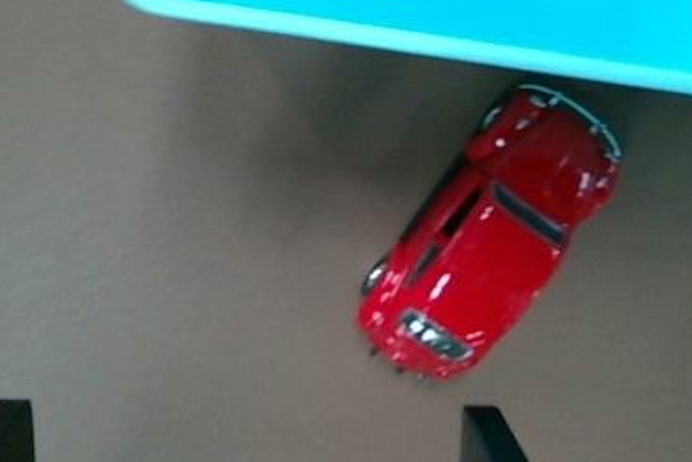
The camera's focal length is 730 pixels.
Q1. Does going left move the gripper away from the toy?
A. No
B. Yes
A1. B. Yes

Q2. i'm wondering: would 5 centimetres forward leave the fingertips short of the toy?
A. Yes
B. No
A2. A. Yes

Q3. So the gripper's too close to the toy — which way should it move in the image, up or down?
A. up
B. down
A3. B. down

